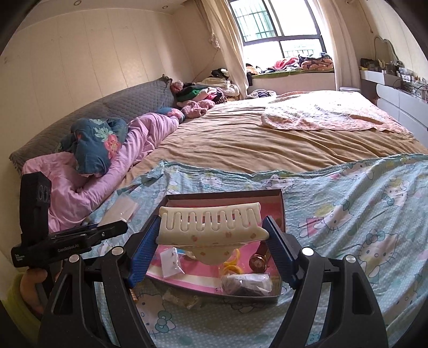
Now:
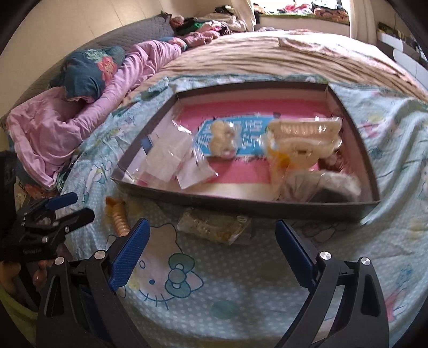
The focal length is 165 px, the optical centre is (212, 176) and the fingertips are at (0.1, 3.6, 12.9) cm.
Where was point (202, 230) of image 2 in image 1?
[175, 301]
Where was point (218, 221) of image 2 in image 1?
[184, 297]
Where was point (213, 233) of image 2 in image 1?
[181, 302]
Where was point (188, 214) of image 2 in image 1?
[169, 291]
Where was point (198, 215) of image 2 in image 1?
[174, 292]
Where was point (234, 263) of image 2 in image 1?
[192, 318]
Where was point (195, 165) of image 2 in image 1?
[173, 263]
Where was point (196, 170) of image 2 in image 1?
[174, 266]
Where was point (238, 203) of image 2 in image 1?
[194, 290]
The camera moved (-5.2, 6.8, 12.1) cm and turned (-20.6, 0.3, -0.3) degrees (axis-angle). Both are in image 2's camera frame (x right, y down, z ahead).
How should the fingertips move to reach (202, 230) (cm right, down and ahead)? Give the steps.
Same point in image 1: (175, 301)
Lens distortion: too large to triangulate
Depth ≈ 13.5 cm
Right of the camera ≈ -0.9 cm
Down from the camera ≈ 4.6 cm
Offset = (right, down, depth) - fingertips = (-0.9, 4.6, 13.5) - (0.1, 3.6, 12.9) = (-1.0, 1.0, 0.6) cm
Between the fingers? maybe
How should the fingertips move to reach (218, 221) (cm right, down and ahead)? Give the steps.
Same point in image 1: (184, 297)
Lens distortion: too large to triangulate
Depth ≈ 13.7 cm
Right of the camera ≈ 0.5 cm
Down from the camera ≈ 3.9 cm
Offset = (right, down, depth) - fingertips = (0.5, 3.9, 13.7) - (0.1, 3.6, 12.9) = (0.4, 0.3, 0.8) cm
Between the fingers? maybe
